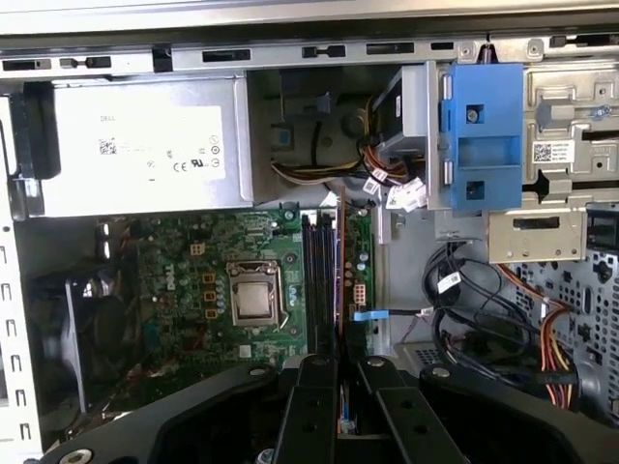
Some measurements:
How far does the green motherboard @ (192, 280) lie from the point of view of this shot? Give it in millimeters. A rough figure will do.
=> 386
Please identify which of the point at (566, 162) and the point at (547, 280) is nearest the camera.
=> point at (566, 162)
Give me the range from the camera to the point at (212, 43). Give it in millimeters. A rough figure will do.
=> 212
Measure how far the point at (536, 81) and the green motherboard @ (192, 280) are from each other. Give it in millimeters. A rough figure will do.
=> 329
